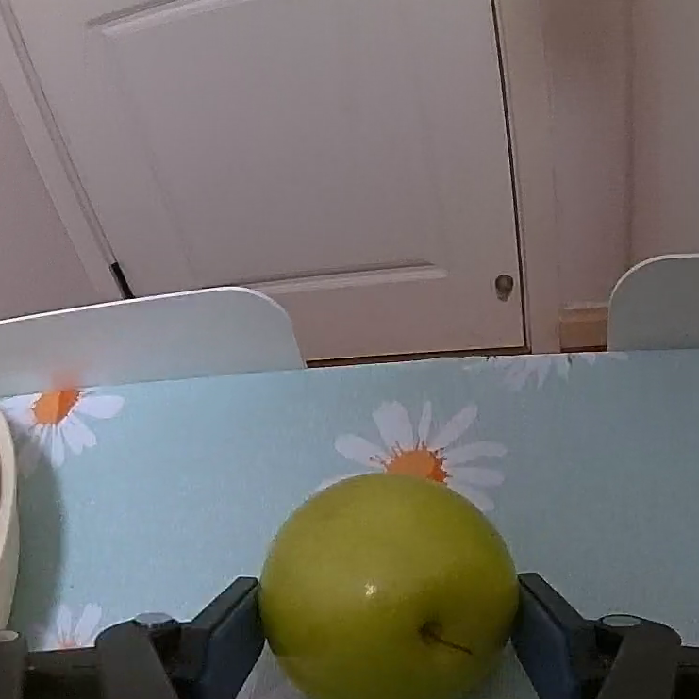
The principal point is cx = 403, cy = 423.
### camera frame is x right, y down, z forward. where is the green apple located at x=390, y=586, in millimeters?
(-1, 27, 124)

